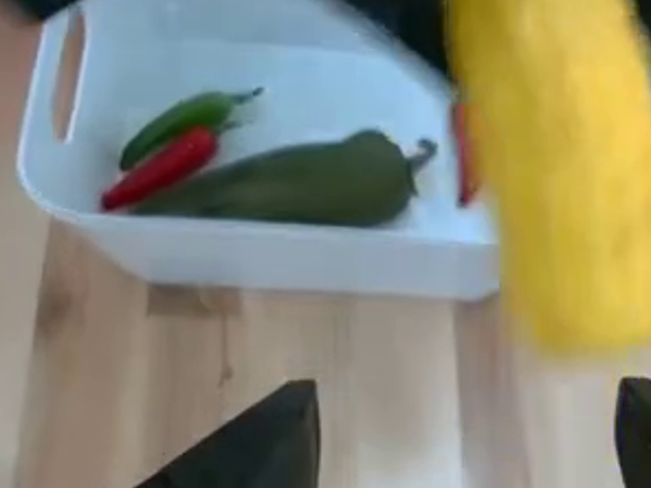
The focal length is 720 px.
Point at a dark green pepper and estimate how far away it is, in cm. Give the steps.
Location: (205, 111)
Endpoints: (124, 148), (261, 89)
Span in pixels = √((261 − 124)² + (148 − 89)²) = 149 px
Actual span ≈ 6.8 cm
Distance from the camera = focal length × actual span ÷ span in pixels = 720 × 6.8 ÷ 149 = 32.9 cm
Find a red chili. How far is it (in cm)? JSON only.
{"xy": [185, 154], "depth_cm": 30.5}
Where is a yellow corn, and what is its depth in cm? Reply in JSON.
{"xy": [553, 53], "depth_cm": 13.1}
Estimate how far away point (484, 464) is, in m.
0.30
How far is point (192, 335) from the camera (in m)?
0.30
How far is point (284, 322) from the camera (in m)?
0.31
